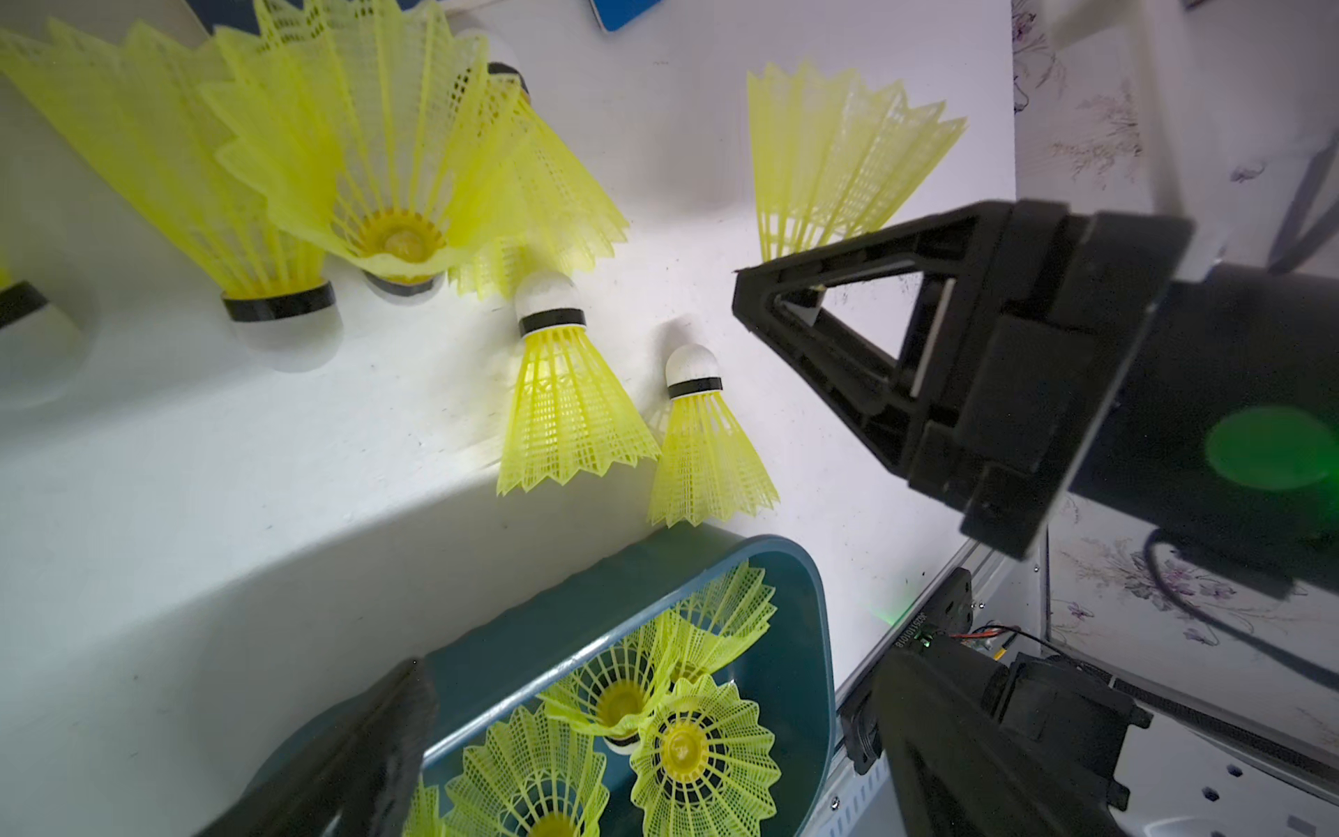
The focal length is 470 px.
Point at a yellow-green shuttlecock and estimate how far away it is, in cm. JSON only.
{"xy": [527, 789], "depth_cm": 21.2}
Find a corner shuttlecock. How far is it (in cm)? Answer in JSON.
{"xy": [713, 480], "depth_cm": 20.5}
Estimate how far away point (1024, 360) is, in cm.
9.6
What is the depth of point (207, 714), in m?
0.150
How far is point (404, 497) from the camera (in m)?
0.175
